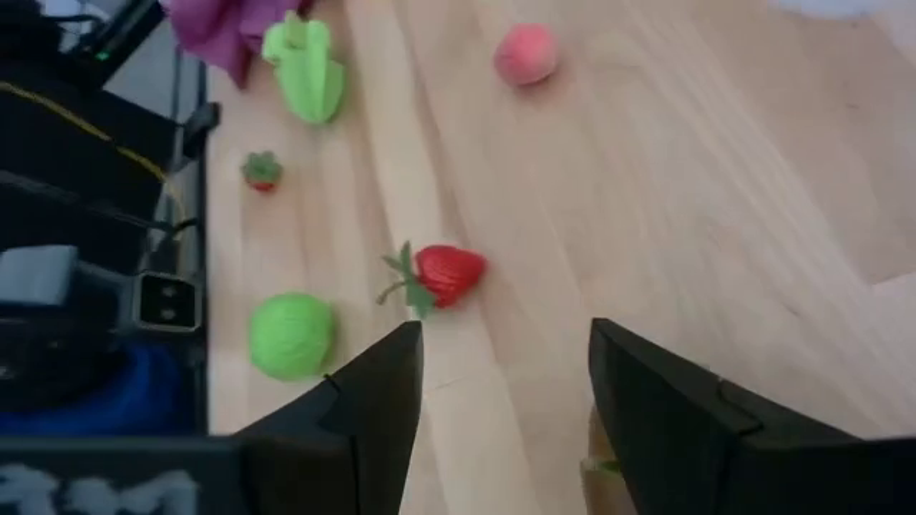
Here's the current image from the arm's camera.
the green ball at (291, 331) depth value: 10 inches.
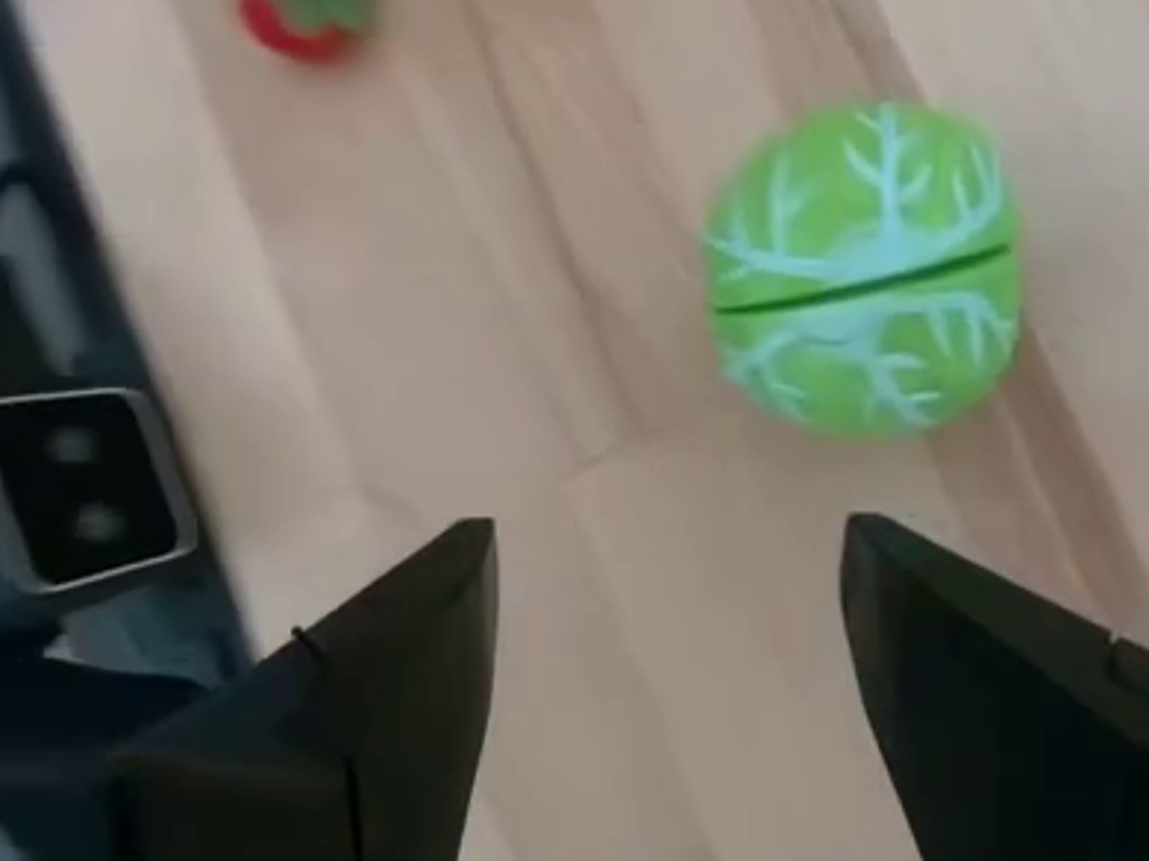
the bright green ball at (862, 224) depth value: 5 inches.
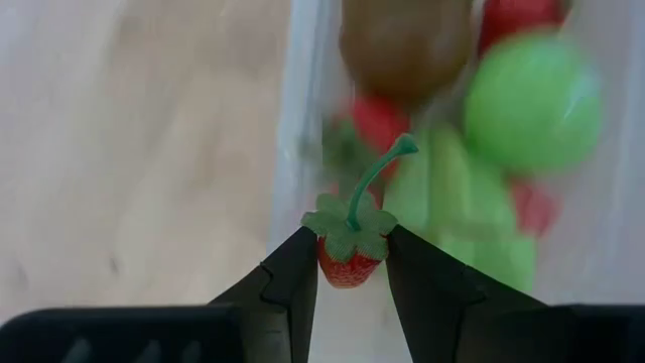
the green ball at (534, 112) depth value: 4 inches.
